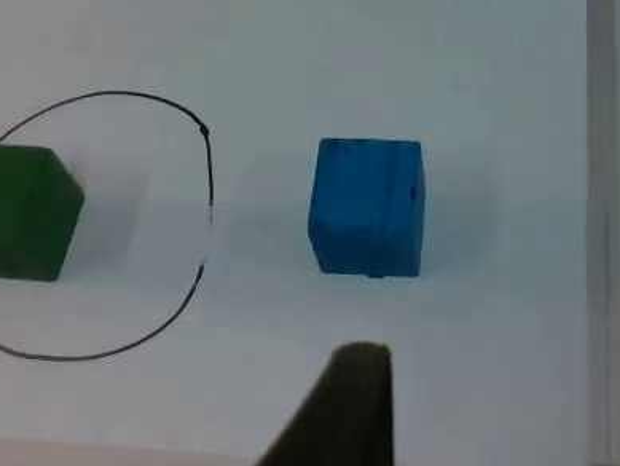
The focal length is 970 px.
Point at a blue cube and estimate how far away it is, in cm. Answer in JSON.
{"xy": [367, 205], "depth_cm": 44.0}
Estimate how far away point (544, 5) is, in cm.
56.6
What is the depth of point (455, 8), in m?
0.569
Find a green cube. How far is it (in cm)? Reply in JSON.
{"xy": [2, 211], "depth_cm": 45.5}
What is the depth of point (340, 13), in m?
0.573
